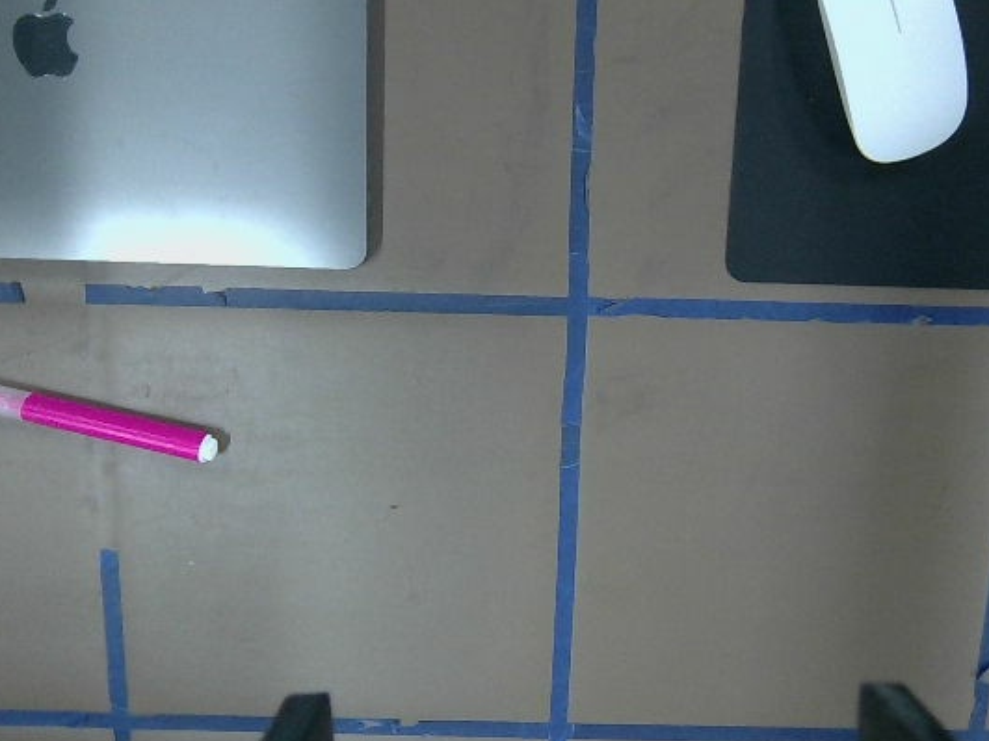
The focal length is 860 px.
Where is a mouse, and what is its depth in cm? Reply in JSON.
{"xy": [889, 54], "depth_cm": 39.6}
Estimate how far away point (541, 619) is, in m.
0.474
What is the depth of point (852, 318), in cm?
44.3
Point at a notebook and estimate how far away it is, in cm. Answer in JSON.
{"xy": [151, 138], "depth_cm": 41.6}
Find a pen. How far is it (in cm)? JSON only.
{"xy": [86, 418], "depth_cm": 43.9}
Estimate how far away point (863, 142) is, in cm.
41.0
